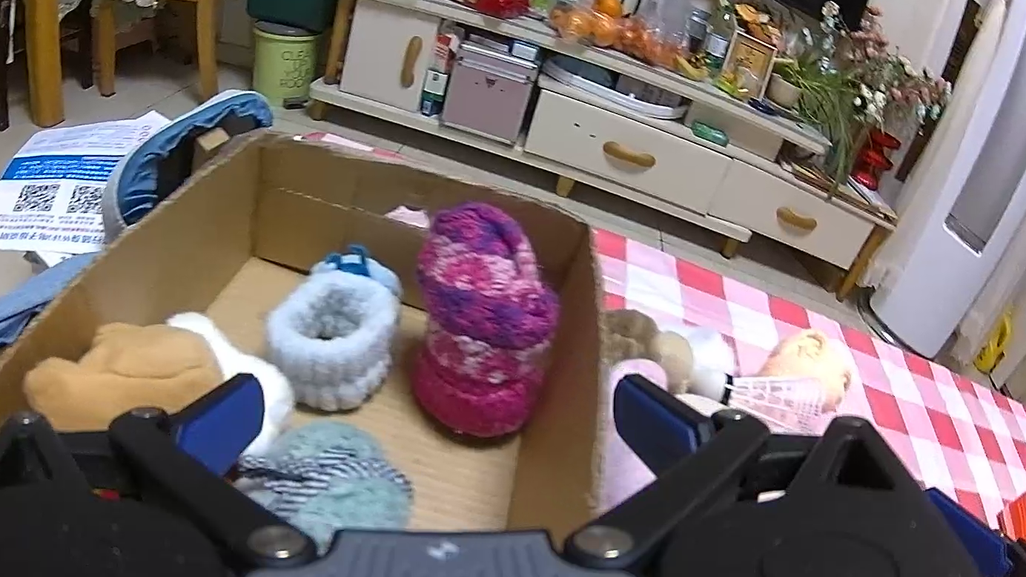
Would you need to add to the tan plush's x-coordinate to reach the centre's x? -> yes
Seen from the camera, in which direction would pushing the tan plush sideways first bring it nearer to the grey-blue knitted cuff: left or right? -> right
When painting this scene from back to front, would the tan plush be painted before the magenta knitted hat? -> no
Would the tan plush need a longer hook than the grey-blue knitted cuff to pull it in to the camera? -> no
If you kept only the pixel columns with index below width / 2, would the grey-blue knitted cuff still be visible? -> yes
